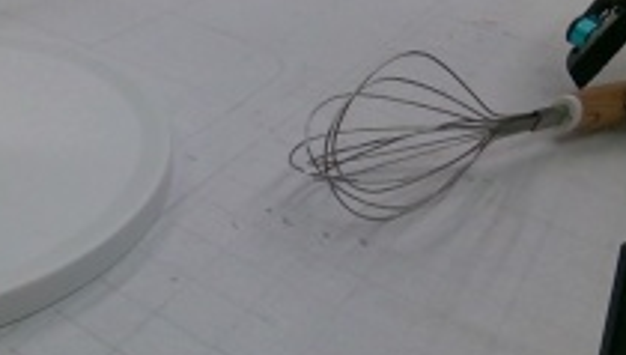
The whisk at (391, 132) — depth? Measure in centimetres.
32.6

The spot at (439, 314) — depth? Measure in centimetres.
22.5

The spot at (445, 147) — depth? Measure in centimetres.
32.2

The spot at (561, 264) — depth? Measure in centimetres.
26.1

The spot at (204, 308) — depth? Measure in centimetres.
20.7

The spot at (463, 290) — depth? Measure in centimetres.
23.8

